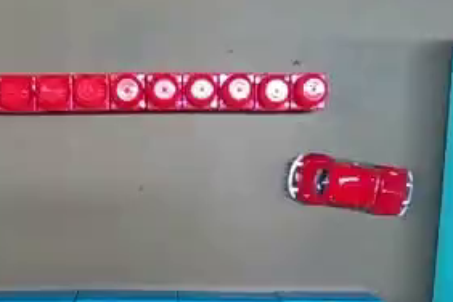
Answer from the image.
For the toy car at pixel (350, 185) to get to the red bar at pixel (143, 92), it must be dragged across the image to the left.
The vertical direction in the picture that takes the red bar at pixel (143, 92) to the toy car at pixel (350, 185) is down.
